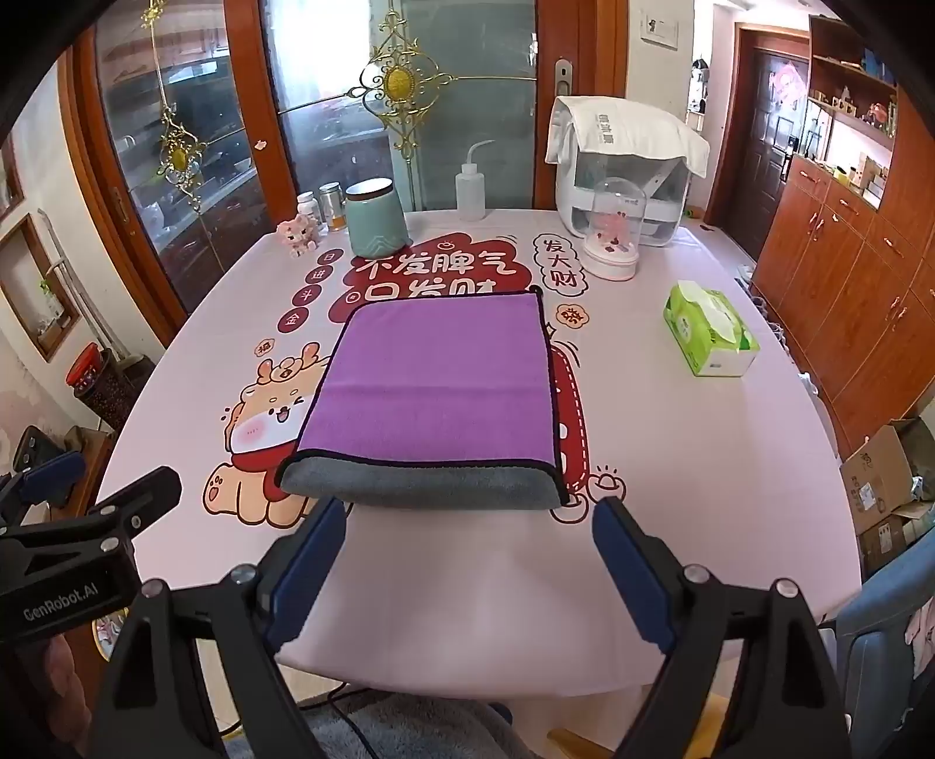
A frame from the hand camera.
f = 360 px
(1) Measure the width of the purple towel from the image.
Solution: about 29.0 centimetres
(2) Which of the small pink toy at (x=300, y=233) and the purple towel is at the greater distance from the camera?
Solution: the small pink toy
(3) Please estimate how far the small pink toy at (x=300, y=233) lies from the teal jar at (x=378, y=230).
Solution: about 21.6 centimetres
